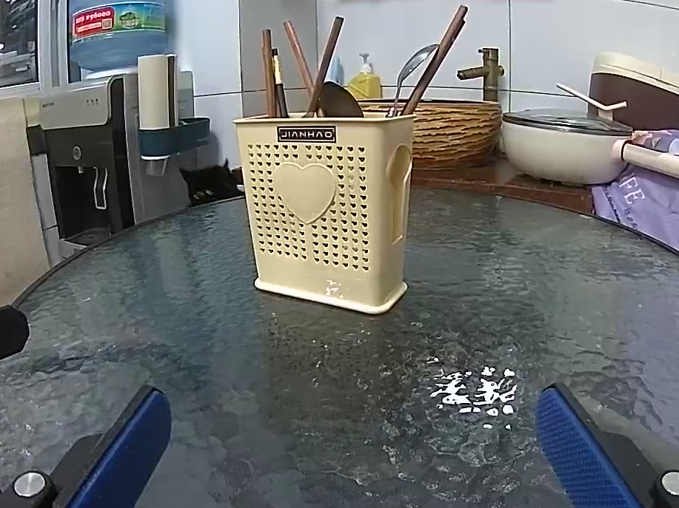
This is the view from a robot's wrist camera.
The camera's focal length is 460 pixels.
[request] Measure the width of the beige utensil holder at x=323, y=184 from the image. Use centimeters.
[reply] 13.8 cm
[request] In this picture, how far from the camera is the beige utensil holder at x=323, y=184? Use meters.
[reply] 0.347 m
